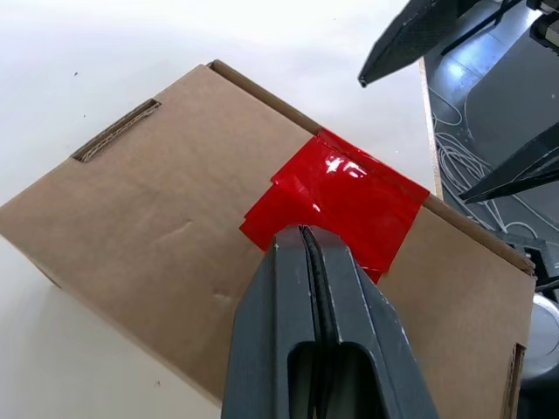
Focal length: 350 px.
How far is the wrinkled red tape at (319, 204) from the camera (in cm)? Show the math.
True size ≈ 4.8 cm
Edges: (273, 177), (397, 249)
Apparent size = √((397 − 273)² + (249 − 177)²) = 143 px
Distance = focal length × true size / apparent size = 350 × 4.8 / 143 = 11.7 cm
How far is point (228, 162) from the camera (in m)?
0.118
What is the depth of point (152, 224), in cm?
10.1
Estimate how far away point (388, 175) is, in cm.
12.6
